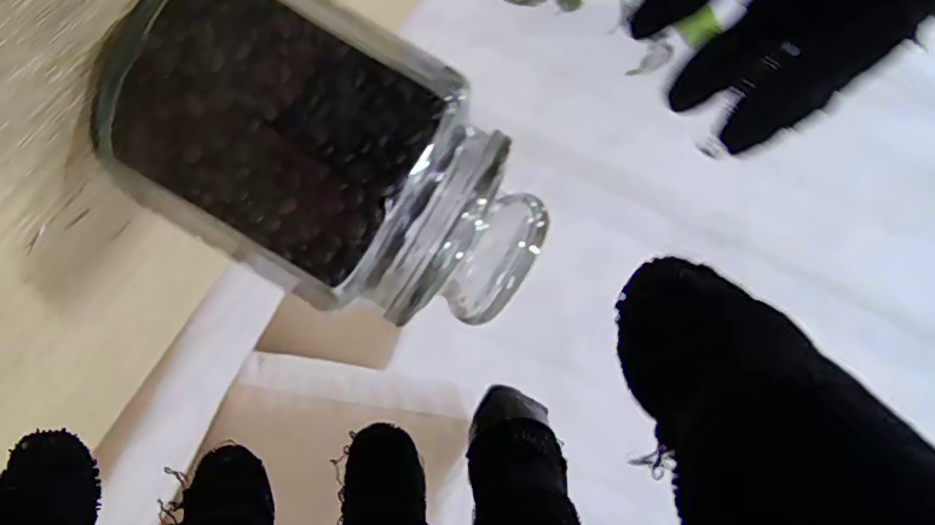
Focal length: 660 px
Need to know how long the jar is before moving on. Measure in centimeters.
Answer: Looks like 18.1 cm.
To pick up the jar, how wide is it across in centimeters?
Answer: It's about 10.6 cm across.
